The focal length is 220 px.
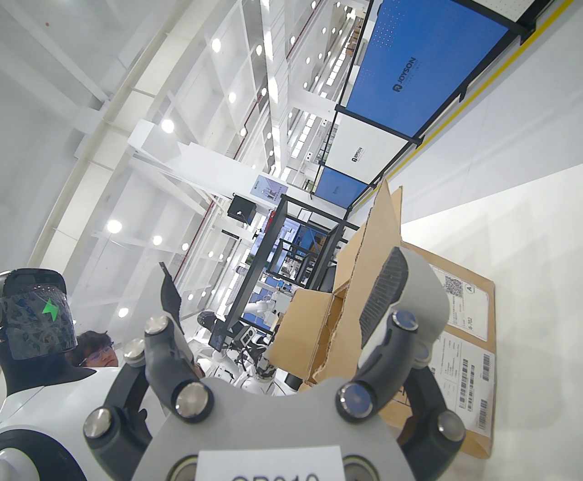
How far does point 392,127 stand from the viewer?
287.8 centimetres

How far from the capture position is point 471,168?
1.541 metres

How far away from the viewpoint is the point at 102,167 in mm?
3607

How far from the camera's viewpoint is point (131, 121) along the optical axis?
351.9 cm

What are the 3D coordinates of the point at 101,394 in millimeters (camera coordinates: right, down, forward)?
(-365, 307, 412)

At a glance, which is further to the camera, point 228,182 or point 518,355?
point 228,182

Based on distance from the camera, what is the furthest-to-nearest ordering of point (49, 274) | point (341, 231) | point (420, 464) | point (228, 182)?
point (228, 182)
point (341, 231)
point (49, 274)
point (420, 464)

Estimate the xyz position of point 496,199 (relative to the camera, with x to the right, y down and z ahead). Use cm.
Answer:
(37.5, -6.9, 37.5)

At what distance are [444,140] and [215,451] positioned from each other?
2.848 metres

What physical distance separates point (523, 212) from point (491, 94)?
2.148 meters

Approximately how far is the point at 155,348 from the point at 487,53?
9.184ft

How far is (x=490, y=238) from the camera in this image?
1.170 feet

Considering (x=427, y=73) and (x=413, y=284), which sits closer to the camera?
(x=413, y=284)

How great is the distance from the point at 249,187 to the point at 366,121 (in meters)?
2.060

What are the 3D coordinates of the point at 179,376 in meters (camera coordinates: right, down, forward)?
(-0.033, 0.042, 0.066)

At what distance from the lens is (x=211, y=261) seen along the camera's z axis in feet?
21.173

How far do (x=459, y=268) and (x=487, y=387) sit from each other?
0.152 meters

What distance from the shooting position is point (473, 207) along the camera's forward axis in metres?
0.432

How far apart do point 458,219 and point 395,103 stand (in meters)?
2.723

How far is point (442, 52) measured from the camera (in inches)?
70.46

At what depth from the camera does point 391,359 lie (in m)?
0.066

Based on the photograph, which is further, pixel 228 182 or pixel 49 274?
pixel 228 182

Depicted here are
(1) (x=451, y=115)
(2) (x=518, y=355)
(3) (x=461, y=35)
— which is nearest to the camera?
(2) (x=518, y=355)
